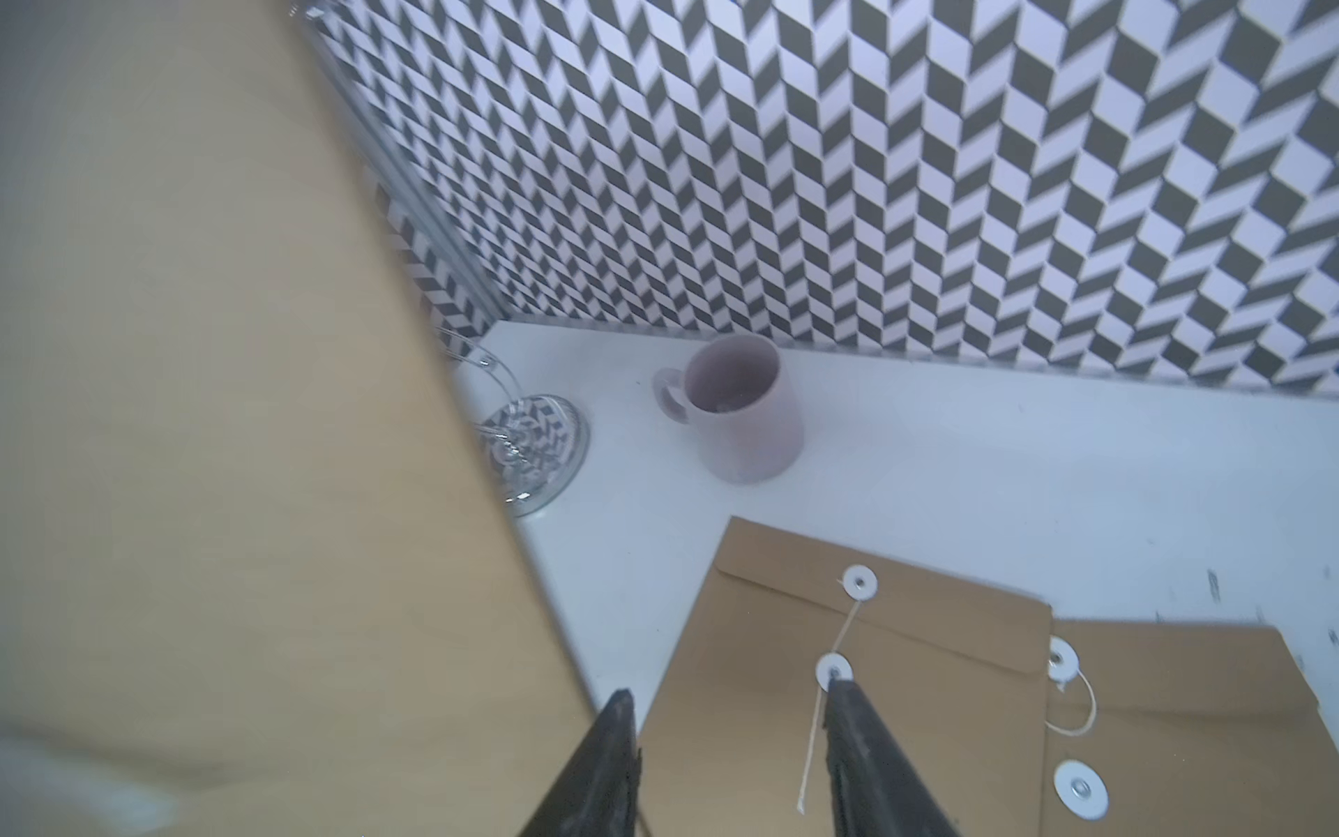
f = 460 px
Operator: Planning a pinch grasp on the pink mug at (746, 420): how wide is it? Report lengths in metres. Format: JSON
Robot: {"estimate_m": 0.087}
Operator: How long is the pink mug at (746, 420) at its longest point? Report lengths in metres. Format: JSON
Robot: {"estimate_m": 0.126}
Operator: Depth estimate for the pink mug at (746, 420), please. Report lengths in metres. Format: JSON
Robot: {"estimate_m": 0.375}
